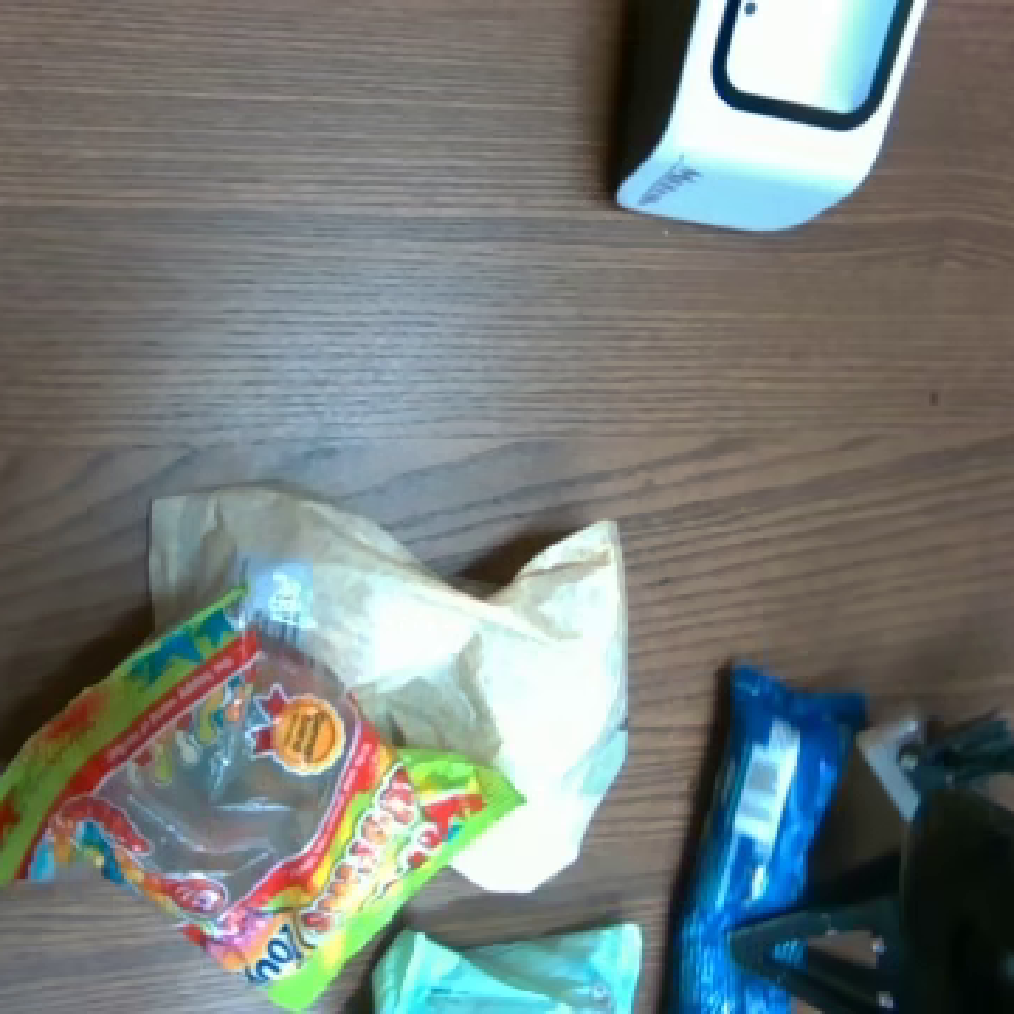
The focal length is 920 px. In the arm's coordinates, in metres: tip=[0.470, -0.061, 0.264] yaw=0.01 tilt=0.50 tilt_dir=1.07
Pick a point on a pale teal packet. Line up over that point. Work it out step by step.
Pale teal packet: at (567, 973)
Going straight down, the gripper lands at: (235, 593)
Gap right in the picture: about 0.138 m
Gap up in the picture: about -0.165 m
Picture right, in the arm's axes = (cos(yaw), sin(yaw)) = (cos(0.01), sin(0.01)) = (1.000, 0.010)
Picture up, in the arm's axes = (-sin(yaw), cos(yaw)) = (-0.010, 1.000)
Move = gap right * picture right + gap up * picture up = 0.138 * (1.000, 0.010) + (-0.165) * (-0.010, 1.000) = (0.140, -0.164) m
New position = tip + move = (0.470, -0.061) + (0.140, -0.164) = (0.610, -0.225) m
Distance to move = sqrt(0.140^2 + (-0.164)^2) = 0.216 m
Already lined up (within 0.02 m)? 0.216 >= 0.02, so no
